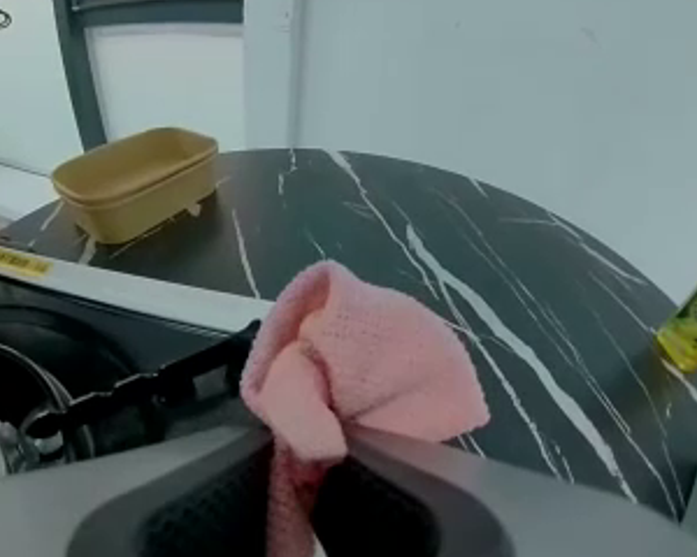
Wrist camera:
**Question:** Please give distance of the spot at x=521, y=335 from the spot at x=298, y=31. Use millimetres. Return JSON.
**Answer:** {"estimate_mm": 664}

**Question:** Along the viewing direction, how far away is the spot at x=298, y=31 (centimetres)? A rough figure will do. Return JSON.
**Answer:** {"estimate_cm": 59}

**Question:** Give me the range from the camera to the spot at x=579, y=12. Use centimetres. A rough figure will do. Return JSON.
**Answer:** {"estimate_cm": 47}

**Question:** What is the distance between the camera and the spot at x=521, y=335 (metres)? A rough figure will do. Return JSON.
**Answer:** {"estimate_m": 0.28}

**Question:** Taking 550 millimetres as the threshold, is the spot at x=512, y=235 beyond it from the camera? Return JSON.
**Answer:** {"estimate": false}

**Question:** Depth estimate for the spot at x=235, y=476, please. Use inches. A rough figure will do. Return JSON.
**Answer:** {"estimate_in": 3}

